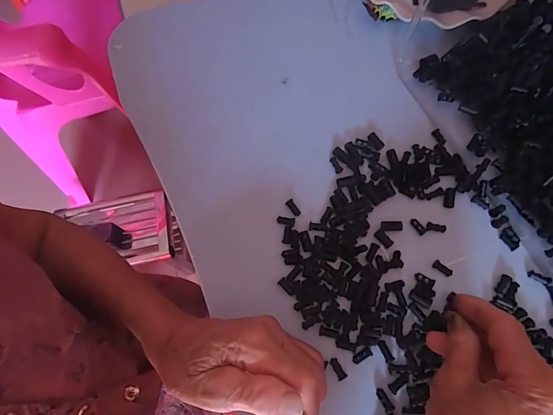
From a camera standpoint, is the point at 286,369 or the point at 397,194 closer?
the point at 286,369

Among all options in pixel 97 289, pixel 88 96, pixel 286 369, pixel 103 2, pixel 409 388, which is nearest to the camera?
pixel 286 369

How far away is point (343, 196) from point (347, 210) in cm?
1.6

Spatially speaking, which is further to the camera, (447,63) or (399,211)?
(447,63)

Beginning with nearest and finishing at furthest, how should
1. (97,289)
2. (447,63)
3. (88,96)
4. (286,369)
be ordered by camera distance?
(286,369)
(97,289)
(447,63)
(88,96)

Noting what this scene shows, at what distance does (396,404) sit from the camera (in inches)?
9.67

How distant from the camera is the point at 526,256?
0.28 metres

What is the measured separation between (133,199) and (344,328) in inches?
30.38

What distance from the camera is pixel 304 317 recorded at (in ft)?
0.91

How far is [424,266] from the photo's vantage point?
28.5 centimetres

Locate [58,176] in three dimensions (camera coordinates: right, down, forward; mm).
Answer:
(-615, -87, 972)

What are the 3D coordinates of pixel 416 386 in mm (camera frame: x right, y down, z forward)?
(108, 138, 248)

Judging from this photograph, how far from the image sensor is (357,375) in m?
0.26

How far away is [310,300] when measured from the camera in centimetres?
28.0

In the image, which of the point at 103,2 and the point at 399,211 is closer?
the point at 399,211

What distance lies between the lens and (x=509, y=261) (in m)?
0.28

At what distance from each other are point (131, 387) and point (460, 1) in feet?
1.78

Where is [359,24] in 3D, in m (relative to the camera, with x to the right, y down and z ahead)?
(0.100, -0.218, 0.390)

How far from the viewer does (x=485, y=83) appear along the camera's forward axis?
0.32m

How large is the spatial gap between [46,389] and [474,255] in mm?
342

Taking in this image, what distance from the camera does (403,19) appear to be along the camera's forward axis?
14.47 inches

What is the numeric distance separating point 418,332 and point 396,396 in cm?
5.1

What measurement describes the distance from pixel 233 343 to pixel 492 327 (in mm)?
165
